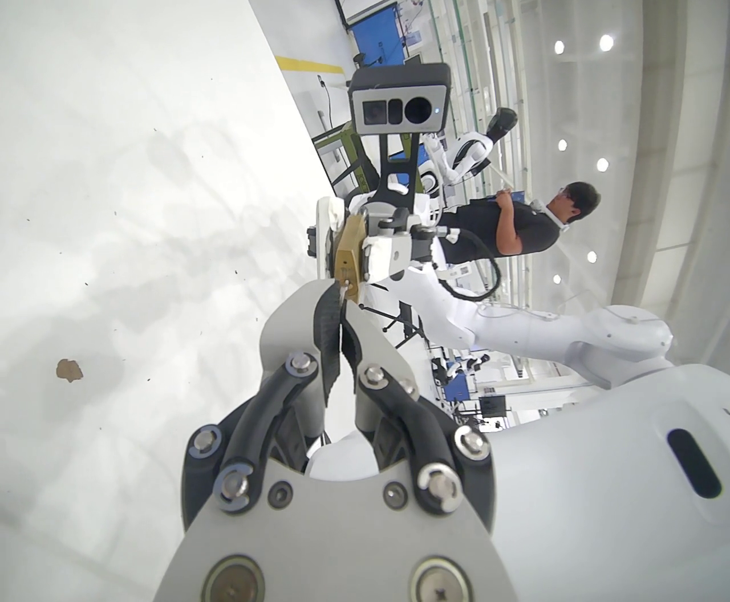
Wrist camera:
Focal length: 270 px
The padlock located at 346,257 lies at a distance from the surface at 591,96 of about 6.0m.
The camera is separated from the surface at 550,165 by 4.7m.
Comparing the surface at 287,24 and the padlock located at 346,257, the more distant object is the surface at 287,24.
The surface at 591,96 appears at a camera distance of 3.7m.
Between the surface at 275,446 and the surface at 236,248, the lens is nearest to the surface at 275,446.
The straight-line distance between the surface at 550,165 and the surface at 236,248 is 6.3m.
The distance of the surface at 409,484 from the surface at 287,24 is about 3.4m.
